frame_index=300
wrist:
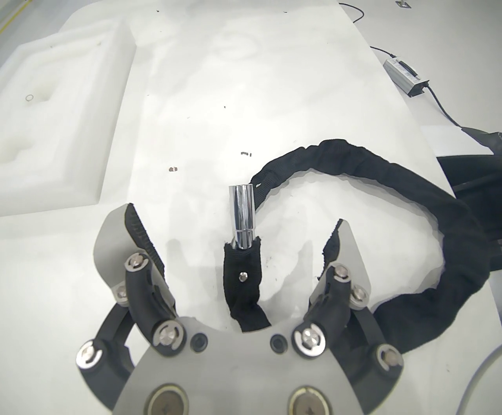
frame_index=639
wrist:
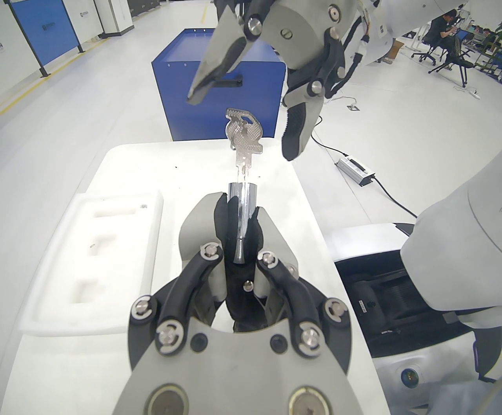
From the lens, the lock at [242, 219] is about 11.3 cm away.
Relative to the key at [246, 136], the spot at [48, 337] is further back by 14.3 cm.
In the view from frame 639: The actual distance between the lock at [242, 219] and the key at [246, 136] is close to 6.8 cm.
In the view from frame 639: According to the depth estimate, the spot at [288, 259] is 9.1 cm from the camera.
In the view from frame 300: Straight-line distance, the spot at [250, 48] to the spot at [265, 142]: 18.8 cm.
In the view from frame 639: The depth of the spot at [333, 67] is 12.6 cm.
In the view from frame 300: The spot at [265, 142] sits 20.8 cm from the camera.
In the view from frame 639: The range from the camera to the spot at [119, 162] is 57.5 cm.
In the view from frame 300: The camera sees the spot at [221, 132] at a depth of 21.7 cm.
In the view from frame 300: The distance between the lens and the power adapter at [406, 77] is 98.9 cm.
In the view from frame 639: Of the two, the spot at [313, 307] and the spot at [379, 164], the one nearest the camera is the spot at [313, 307].
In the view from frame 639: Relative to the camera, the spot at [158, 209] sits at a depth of 44.5 cm.
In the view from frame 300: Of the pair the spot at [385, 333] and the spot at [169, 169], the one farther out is the spot at [169, 169].
